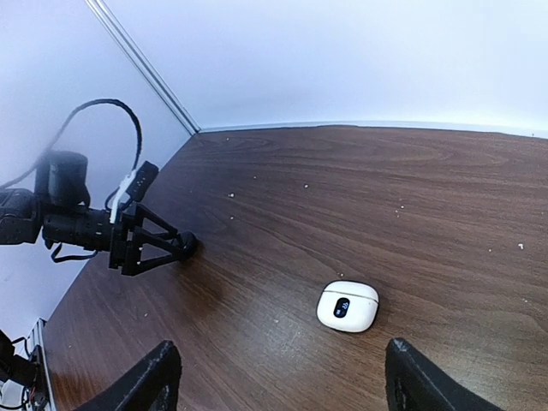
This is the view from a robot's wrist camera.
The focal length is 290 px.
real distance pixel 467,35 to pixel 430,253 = 25.4 centimeters
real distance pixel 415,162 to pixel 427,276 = 15.5 centimeters
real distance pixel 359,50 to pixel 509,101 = 21.6 centimeters
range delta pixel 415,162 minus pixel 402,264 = 7.4 centimeters
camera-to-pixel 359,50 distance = 35.7 centimeters
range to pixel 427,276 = 23.7 centimeters
